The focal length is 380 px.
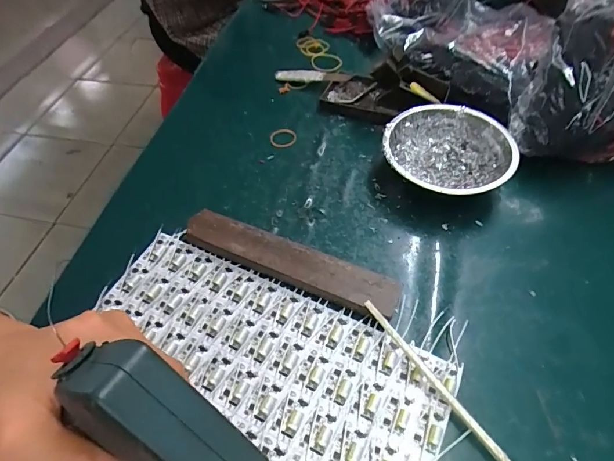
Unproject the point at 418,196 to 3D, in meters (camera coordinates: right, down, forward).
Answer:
(0.114, -0.035, 0.391)

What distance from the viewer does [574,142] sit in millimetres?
366

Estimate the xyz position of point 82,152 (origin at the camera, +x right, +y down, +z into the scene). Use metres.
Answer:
(-0.865, -0.299, 1.481)

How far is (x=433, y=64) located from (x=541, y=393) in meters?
0.353

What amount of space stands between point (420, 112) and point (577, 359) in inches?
10.64

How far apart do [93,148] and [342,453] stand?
1562 mm

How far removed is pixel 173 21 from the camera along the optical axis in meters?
0.804

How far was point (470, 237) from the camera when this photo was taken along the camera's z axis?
36.2 centimetres

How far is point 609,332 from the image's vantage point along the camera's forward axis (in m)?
0.300

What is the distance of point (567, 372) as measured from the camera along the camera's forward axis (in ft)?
0.932

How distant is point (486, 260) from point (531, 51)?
0.249 metres

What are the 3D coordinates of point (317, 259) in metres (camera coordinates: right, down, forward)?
(0.009, 0.025, 0.337)

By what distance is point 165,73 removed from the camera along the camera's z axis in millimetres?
1018

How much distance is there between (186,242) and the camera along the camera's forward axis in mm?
369

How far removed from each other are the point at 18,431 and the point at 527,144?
44.7 centimetres

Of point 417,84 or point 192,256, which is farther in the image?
point 417,84

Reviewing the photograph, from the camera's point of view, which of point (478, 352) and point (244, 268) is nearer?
point (478, 352)

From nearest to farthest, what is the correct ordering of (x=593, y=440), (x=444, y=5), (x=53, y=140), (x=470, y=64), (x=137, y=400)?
(x=137, y=400)
(x=593, y=440)
(x=470, y=64)
(x=444, y=5)
(x=53, y=140)

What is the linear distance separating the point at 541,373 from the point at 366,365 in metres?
0.129

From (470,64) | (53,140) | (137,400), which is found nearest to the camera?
(137,400)

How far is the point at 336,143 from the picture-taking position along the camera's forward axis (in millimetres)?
446

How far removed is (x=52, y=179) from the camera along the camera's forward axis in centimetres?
140.2

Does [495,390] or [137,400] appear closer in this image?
[137,400]
